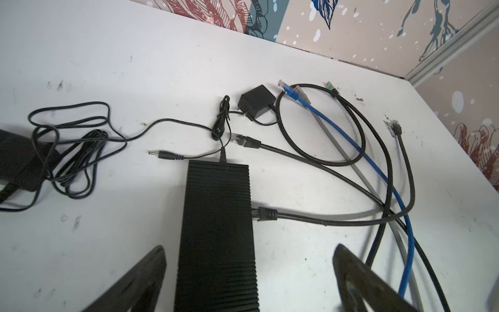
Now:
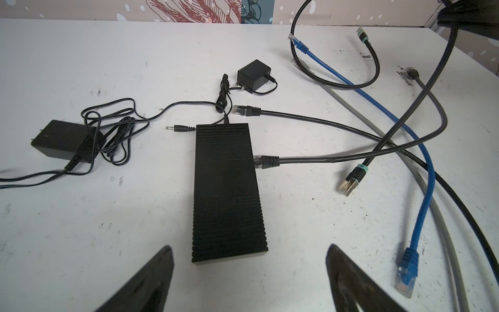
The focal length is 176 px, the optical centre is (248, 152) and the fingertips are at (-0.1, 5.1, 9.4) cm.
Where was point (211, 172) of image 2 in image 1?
[202, 228]
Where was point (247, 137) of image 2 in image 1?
[246, 183]
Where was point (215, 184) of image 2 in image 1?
[206, 245]
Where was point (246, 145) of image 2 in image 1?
[245, 194]
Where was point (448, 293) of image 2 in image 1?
out of view
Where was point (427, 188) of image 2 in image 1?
[407, 257]
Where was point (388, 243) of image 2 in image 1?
out of view
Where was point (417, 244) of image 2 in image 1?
out of view
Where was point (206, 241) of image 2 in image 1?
out of view
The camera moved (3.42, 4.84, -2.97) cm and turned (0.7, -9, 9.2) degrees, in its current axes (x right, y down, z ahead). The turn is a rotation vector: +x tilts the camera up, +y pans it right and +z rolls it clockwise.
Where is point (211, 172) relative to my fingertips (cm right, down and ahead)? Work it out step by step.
Match in image 1: (202, 228)
Lens distortion: small
Without the rotation = (202, 228) rotated by (-0.7, 9, -9.2) degrees = (243, 233)
Parallax in y = 233 - 172 = 61 px
Pixels from centre = 233 - 152 = 81 px
Depth = (focal length · move down - pixels from centre · move ahead) / parallax = (176 · 4.84 - 81 · (-2.97)) / 61 = (851.84 - (-240.57)) / 61 = 1092.41 / 61 = 17.9 cm
Right of the camera = (x - centre x) · depth / focal length = (211 - 248) · 17.9 / 176 = -3.8 cm
Down from the camera = (y - centre y) · depth / focal length = (172 - 152) · 17.9 / 176 = 2.0 cm
From the fingertips = (right, down, depth) - fingertips = (-3.8, 2.0, 17.9) - (-0.1, 5.1, 9.4) = (-3.7, -3.1, 8.5) cm
Is that point where the fingertips would close? no
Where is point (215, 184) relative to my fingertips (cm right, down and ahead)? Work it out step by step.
Match in image 1: (206, 245)
Lens distortion: small
Without the rotation = (206, 245) rotated by (-0.7, 9, -9.2) degrees = (249, 249)
Parallax in y = 249 - 184 = 65 px
Pixels from centre = 249 - 152 = 97 px
Depth = (focal length · move down - pixels from centre · move ahead) / parallax = (176 · 4.84 - 97 · (-2.97)) / 65 = (851.84 - (-288.09)) / 65 = 1139.93 / 65 = 17.5 cm
Right of the camera ≈ -3.2 cm
Down from the camera ≈ 3.0 cm
From the fingertips = (right, down, depth) - fingertips = (-3.2, 3.0, 17.5) - (-0.1, 5.1, 9.4) = (-3.1, -2.1, 8.1) cm
Is that point where the fingertips would close? no
